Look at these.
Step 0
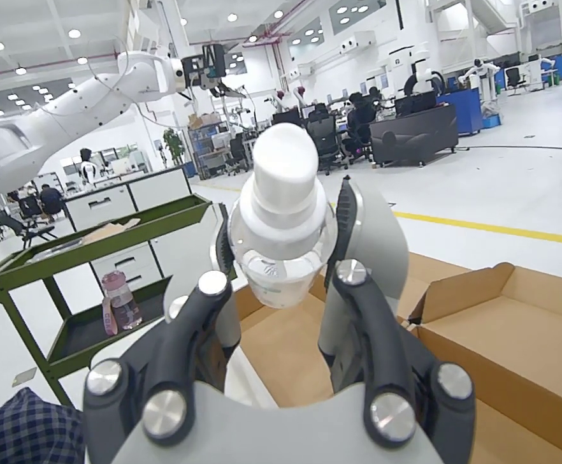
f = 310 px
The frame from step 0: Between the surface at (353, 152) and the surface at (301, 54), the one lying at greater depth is the surface at (301, 54).
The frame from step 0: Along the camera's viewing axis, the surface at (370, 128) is 3.98 m out.
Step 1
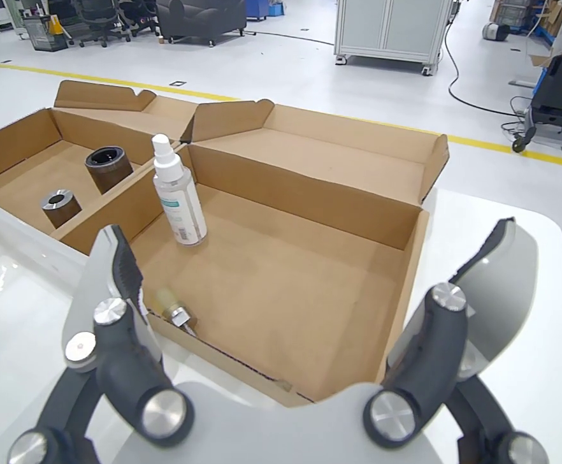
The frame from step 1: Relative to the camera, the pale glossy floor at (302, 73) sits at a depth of 2.61 m.
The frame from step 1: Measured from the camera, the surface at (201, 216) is 0.37 m away.
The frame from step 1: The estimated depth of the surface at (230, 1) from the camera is 3.35 m.
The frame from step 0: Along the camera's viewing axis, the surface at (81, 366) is 0.99 m out.
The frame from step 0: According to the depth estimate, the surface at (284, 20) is 6.72 m from the camera.
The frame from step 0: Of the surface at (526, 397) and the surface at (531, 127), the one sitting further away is the surface at (531, 127).
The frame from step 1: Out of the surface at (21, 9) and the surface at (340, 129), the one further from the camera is the surface at (21, 9).
